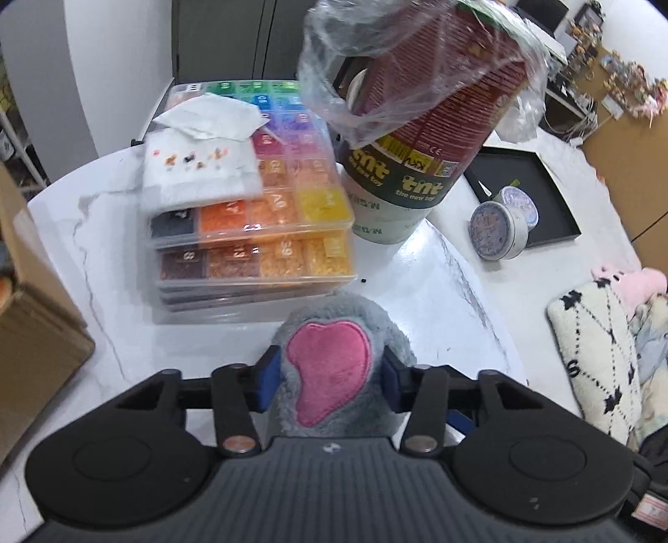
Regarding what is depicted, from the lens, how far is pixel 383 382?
4.85 inches

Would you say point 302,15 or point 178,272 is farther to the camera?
point 302,15

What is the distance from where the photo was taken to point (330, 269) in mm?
199

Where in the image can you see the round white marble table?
(443, 301)

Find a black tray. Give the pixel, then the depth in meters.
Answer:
[560,201], 0.832 meters

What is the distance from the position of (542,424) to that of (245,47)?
1778 mm

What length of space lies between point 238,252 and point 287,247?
0.101 feet

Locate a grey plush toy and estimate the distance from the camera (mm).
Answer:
(334,309), 142 mm

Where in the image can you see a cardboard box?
[34, 326]

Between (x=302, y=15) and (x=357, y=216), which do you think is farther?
(x=302, y=15)

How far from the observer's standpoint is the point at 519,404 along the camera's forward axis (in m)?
0.076

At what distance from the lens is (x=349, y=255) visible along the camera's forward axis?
0.203 m

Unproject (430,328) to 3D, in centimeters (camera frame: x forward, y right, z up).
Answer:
(24.2, 8.2, -4.0)

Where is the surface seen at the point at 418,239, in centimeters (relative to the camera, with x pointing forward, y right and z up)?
(28.3, 8.4, 3.7)

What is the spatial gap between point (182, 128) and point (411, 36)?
0.525 feet

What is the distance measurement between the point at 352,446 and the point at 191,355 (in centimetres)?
16.1

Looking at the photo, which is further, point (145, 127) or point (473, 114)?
point (145, 127)

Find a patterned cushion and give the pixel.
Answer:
(593, 355)

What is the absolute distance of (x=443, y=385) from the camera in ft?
0.285

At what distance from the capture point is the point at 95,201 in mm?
216

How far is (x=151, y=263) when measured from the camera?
8.15 inches

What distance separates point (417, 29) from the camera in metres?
0.109
